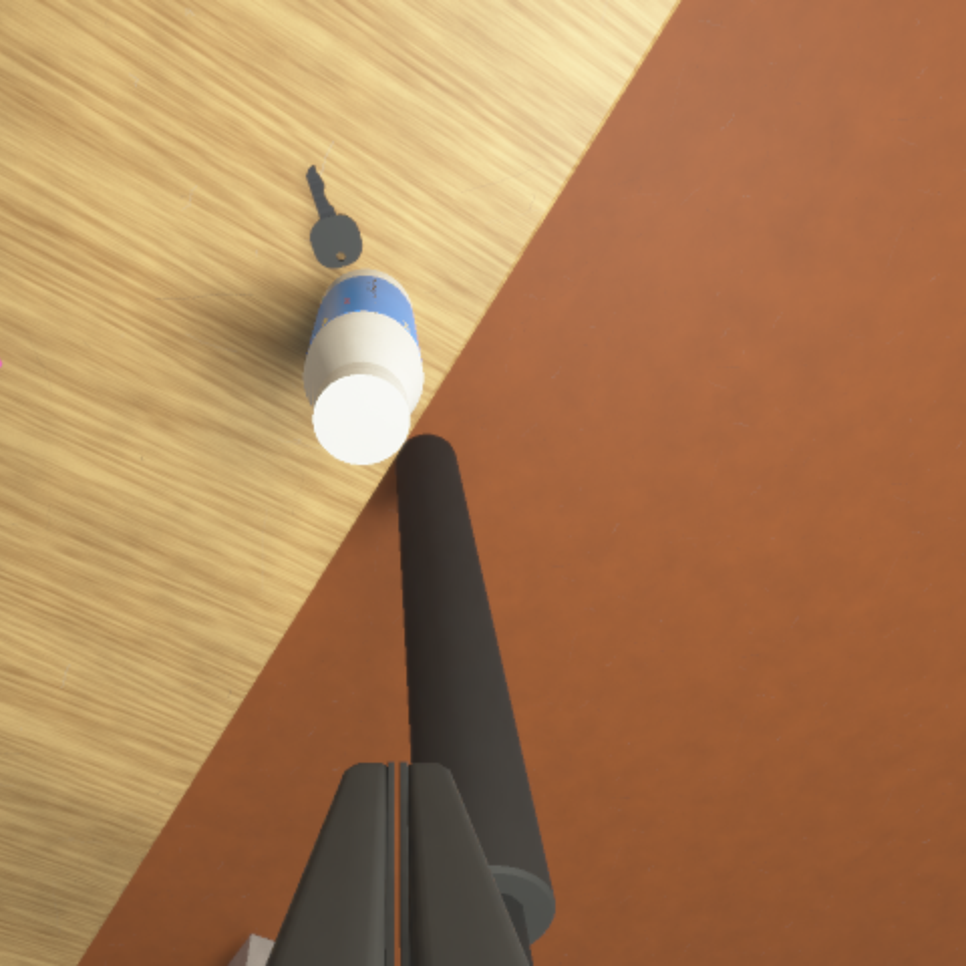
Q: how far to strafe and how far to raise or lower to aim at the key
Round it.
A: Left 3 centimetres, up 4 centimetres.
Q: What 3D move, in the hand's own frame, puts the fingertips on the bottle? Round it.
A: Left 1 centimetre, up 1 centimetre, forward 15 centimetres.
Q: What's the approach-axis offset to the surface at (93, 707) from the fingertips? Round it.
A: Approx. 27 centimetres.
